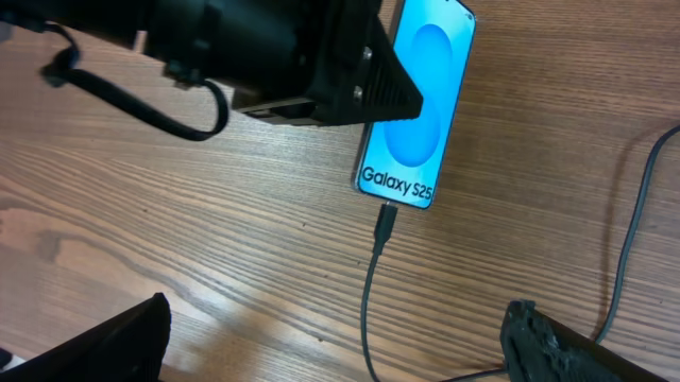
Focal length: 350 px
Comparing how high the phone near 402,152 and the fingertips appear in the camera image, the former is higher.
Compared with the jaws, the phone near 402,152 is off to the right.
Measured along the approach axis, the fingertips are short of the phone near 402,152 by 5.8 inches.
